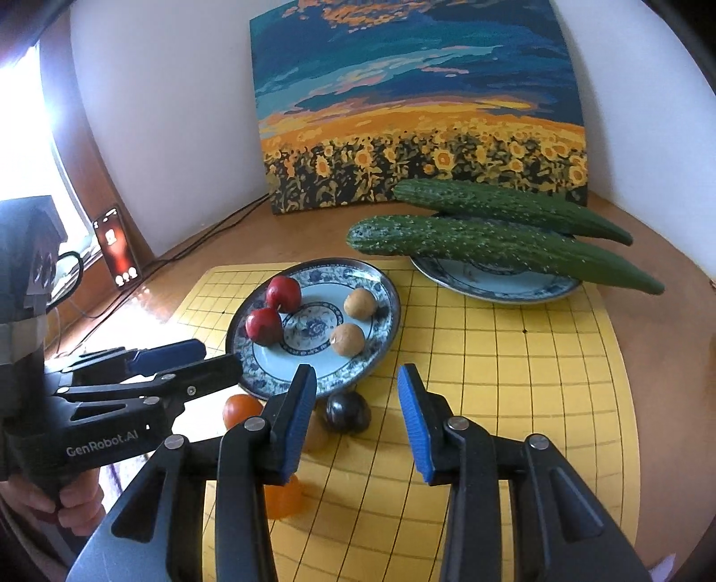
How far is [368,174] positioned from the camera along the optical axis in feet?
1.175

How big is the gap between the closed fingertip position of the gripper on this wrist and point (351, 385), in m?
0.040

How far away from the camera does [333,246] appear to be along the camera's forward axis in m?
0.319

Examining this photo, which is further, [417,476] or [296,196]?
[296,196]

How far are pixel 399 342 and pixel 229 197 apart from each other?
1.506ft

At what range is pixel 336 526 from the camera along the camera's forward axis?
4.50 inches

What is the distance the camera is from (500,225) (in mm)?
178

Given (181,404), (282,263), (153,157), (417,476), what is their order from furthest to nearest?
(153,157)
(282,263)
(417,476)
(181,404)

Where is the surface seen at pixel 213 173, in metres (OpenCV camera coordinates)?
(-0.280, -0.240, 0.436)

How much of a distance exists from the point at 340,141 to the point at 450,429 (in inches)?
15.05

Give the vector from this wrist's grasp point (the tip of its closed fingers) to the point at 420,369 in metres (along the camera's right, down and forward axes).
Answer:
(0.040, 0.011, 0.050)

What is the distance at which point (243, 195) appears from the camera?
480 mm

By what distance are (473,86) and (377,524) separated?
45.0cm

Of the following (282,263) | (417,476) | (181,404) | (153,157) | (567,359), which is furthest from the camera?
(153,157)

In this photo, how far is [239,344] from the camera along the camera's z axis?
0.716 feet

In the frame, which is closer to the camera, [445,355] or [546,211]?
[445,355]

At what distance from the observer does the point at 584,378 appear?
0.448 feet

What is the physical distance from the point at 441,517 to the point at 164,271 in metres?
0.522

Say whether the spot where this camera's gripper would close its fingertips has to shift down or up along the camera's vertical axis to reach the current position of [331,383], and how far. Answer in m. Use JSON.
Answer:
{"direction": "down", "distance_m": 0.020}

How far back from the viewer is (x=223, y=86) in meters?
0.343

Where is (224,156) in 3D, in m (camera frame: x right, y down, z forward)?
(-0.255, -0.269, 0.424)

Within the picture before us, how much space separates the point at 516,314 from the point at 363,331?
0.396 feet

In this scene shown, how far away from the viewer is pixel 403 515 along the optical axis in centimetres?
11.3

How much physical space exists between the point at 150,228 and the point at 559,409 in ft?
2.192

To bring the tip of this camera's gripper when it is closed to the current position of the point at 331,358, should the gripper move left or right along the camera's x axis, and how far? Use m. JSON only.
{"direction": "left", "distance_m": 0.021}

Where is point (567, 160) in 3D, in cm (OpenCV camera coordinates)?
(28.5, -19.0, 25.9)

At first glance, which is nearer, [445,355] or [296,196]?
[445,355]
